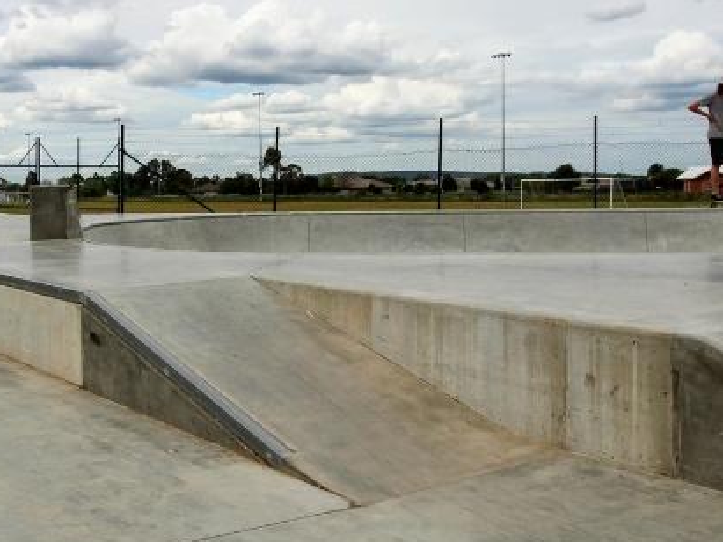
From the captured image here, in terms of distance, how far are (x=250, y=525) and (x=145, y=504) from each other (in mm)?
522

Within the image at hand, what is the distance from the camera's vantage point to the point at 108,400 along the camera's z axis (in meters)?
5.81

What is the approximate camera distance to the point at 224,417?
16.2 feet

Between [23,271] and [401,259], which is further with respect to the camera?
[401,259]

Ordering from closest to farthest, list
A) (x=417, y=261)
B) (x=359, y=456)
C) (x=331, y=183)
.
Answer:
(x=359, y=456)
(x=417, y=261)
(x=331, y=183)

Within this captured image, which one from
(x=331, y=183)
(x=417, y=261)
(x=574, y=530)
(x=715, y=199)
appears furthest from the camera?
(x=331, y=183)

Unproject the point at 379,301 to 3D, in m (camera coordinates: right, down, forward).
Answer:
(0.10, 0.18, 5.86)

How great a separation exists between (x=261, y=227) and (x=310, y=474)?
9.86 meters

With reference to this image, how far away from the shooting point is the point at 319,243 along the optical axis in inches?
550

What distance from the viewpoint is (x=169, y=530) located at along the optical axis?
3776 mm

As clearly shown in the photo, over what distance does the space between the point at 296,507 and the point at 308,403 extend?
110 cm

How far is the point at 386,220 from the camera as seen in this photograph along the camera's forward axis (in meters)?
14.2

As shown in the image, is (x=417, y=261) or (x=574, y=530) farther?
(x=417, y=261)

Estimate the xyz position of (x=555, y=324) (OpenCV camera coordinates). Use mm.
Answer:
(946, 260, 4844)

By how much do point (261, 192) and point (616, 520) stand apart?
1985 cm

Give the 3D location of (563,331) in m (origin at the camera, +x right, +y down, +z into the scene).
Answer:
(0.98, 0.29, 4.80)

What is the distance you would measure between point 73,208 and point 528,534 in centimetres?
839

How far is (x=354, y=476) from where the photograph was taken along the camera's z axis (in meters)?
4.47

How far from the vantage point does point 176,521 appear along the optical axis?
388cm

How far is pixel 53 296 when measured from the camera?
6.41m

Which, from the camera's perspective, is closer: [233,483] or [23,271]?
[233,483]

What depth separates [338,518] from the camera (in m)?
3.99

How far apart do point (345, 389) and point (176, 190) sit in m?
18.1
